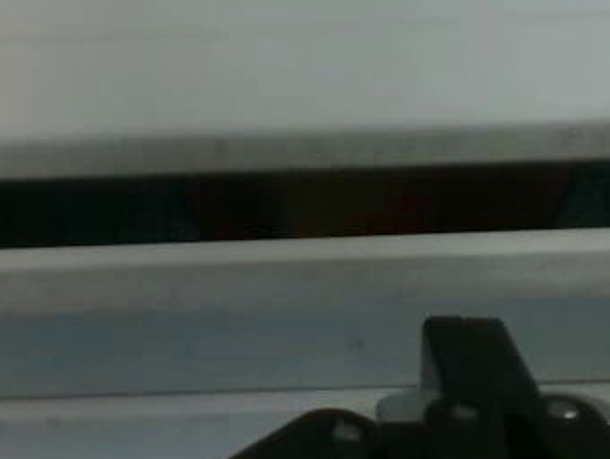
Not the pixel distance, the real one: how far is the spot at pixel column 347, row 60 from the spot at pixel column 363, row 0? 12 mm
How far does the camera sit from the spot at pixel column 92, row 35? 189 mm
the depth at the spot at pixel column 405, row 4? 189 mm
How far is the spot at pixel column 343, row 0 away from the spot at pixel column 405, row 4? 11 mm
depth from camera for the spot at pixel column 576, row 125 184 mm
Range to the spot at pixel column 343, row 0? 189 mm
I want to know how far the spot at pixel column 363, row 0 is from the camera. 189 mm
